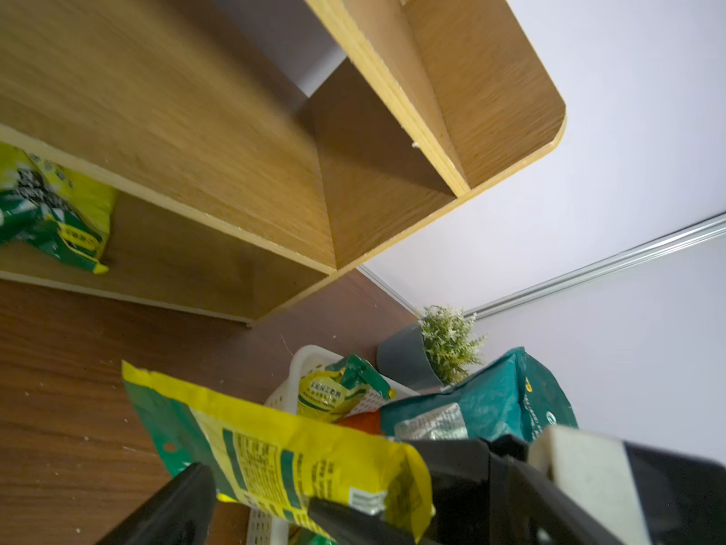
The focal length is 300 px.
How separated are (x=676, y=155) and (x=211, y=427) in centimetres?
84.9

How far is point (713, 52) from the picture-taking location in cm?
47.3

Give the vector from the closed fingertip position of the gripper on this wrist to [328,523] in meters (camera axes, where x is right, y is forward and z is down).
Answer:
(-0.014, 0.044, 0.054)

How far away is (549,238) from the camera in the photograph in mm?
761

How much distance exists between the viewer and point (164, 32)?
25.6cm

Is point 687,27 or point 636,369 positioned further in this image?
point 636,369

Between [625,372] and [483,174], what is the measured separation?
749 millimetres

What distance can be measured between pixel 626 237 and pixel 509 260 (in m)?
0.271

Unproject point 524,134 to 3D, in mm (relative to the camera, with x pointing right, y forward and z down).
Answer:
(119, 233, -95)

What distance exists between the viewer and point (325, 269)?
12.65 inches

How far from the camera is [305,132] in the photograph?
38.7cm

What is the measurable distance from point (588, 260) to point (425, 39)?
30.09 inches

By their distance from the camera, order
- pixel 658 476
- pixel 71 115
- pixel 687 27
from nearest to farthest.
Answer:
pixel 658 476 → pixel 71 115 → pixel 687 27

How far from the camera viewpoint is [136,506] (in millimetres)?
255

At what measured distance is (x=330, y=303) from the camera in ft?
1.921

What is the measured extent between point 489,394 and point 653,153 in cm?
57.6

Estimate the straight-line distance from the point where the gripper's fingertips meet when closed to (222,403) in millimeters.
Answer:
88

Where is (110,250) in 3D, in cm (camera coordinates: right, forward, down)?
(-26.0, 30.8, -2.1)

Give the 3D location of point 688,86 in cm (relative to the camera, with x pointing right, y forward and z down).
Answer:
(51.0, 50.7, -27.3)

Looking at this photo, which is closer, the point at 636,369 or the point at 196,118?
the point at 196,118

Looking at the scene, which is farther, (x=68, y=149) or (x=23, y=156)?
(x=23, y=156)

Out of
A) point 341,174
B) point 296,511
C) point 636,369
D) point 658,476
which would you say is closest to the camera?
point 658,476

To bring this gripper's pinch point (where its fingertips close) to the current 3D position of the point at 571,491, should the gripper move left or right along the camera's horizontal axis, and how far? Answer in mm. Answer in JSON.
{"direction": "right", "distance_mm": 61}

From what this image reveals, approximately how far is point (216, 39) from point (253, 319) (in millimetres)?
297

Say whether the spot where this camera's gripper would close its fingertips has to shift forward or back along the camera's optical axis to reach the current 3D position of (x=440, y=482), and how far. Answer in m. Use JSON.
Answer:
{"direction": "forward", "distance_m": 0.048}

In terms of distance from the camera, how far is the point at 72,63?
0.186m

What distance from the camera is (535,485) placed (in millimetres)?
77
